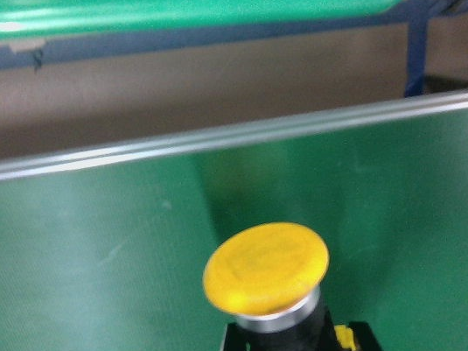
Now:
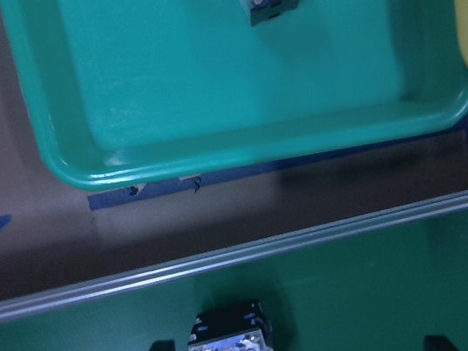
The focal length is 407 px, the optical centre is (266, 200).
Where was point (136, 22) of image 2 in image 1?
out of view
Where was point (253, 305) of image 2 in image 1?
moved
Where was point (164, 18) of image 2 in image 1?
out of view
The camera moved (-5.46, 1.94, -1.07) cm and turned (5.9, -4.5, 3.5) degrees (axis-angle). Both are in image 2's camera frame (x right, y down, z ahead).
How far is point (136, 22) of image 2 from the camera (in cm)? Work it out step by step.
Same point in image 1: out of view, so can't triangulate
Estimated depth ≈ 21.2 cm
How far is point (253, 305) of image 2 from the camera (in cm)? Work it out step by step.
Same point in image 1: it moved, so can't triangulate
Estimated depth ≈ 21.3 cm
